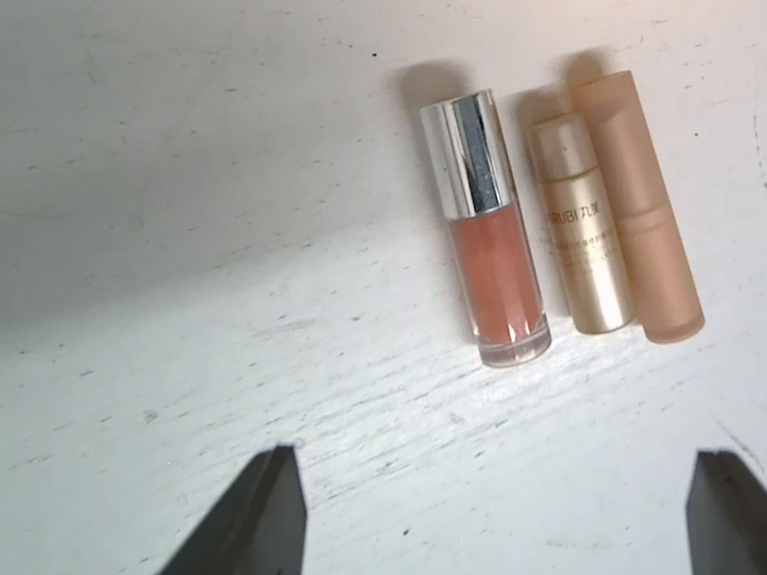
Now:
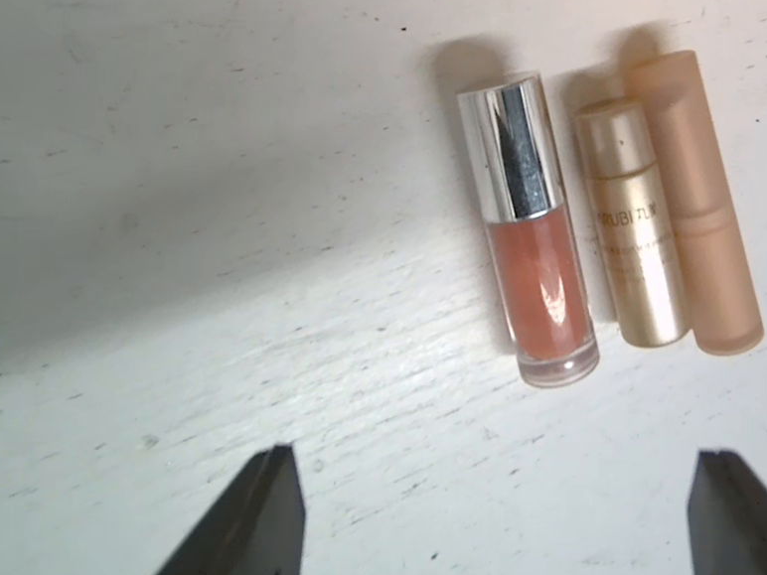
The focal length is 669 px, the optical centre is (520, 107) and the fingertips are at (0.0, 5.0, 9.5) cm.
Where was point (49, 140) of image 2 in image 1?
[70, 149]
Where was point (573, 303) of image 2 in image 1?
[526, 292]
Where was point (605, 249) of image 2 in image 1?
[556, 246]
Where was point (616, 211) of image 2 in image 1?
[563, 209]
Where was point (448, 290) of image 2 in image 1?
[416, 284]
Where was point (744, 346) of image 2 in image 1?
[686, 334]
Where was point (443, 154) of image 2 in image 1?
[410, 163]
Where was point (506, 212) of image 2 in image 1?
[464, 210]
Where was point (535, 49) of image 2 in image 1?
[490, 71]
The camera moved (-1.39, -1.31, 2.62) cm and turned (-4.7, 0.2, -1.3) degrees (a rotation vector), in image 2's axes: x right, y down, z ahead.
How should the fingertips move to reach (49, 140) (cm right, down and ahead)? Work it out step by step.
Match in image 1: (70, 149)
Lens distortion: small
With the camera's turn undone = (70, 149) rotated by (4.7, -0.2, 1.3) degrees = (67, 84)
Shift in y = 84 − 140 = -56 px
Pixels from centre = 84 − 107 = -23 px
Depth = (focal length × move down − pixels from centre × move ahead) ÷ shift = (669 × (-1.31) − (-23) × 2.62) ÷ (-56) = (-876.39 − (-60.26)) ÷ (-56) = -816.13 ÷ (-56) = 14.6 cm
Right of the camera = (x − centre x) × depth ÷ focal length = (49 − 520) × 14.6 ÷ 669 = -10.3 cm
Down from the camera = (y − centre y) × depth ÷ focal length = (140 − 107) × 14.6 ÷ 669 = 0.7 cm
From the fingertips = (right, down, depth) − fingertips = (-10.3, 0.7, 14.6) − (0.0, 5.0, 9.5) = (-10.3, -4.3, 5.1) cm
Between the fingers? no
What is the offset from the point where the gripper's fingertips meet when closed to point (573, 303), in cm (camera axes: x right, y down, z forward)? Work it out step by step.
Match in image 1: (526, 292)
Lens distortion: small
With the camera's turn undone = (526, 292) rotated by (4.7, -0.2, 1.3) degrees = (520, 234)
Shift in y = 234 − 303 = -69 px
Pixels from centre = 234 − 107 = 127 px
Depth = (focal length × move down − pixels from centre × move ahead) ÷ shift = (669 × (-1.31) − 127 × 2.62) ÷ (-69) = (-876.39 − 332.74) ÷ (-69) = -1209.13 ÷ (-69) = 17.5 cm
Right of the camera ≈ 1.4 cm
Down from the camera ≈ 4.8 cm
From the fingertips = (right, down, depth) − fingertips = (1.4, 4.8, 17.5) − (0.0, 5.0, 9.5) = (1.4, -0.2, 8.0) cm
Between the fingers? no
